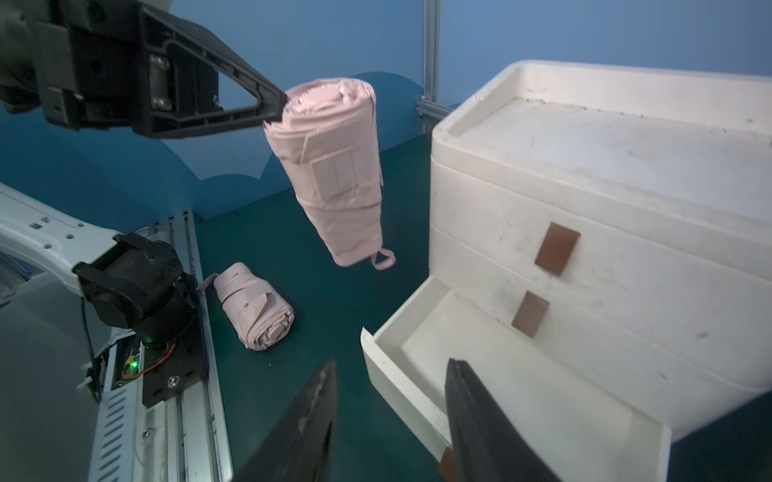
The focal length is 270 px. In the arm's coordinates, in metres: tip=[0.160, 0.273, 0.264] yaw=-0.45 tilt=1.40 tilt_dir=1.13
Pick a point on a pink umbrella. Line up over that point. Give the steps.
Pink umbrella: pixel (331, 174)
Spot straight below the gripper: below the image
Gap right in the image ≈ -0.036 m
Gap up in the image ≈ 0.119 m
Image right, in the arm's axes = (cos(yaw), sin(yaw)) = (cos(-0.45), sin(-0.45)) = (0.900, -0.435)
Image up, in the arm's axes = (-sin(yaw), cos(yaw)) = (0.435, 0.900)
Move = gap right × image right + gap up × image up = -0.036 × (0.900, -0.435) + 0.119 × (0.435, 0.900) = (0.019, 0.123) m
New position = tip + move = (0.160, 0.273) + (0.019, 0.123) = (0.179, 0.396) m
Length of the move = √(0.019² + 0.123²) = 0.124 m
Already lined up (within 0.02 m)? 0.124 ≥ 0.02, so no
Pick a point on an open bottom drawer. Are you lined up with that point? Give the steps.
Open bottom drawer: pixel (481, 354)
Spot straight below the gripper: below the image
Gap right in the image ≈ 0.108 m
Gap up in the image ≈ 0.147 m
Image right, in the arm's axes = (cos(yaw), sin(yaw)) = (cos(-0.45), sin(-0.45)) = (0.900, -0.435)
Image up, in the arm's axes = (-sin(yaw), cos(yaw)) = (0.435, 0.900)
Move = gap right × image right + gap up × image up = 0.108 × (0.900, -0.435) + 0.147 × (0.435, 0.900) = (0.161, 0.085) m
New position = tip + move = (0.160, 0.273) + (0.161, 0.085) = (0.321, 0.358) m
Length of the move = √(0.161² + 0.085²) = 0.182 m
Lined up (within 0.02 m)? 0.182 ≥ 0.02, so no
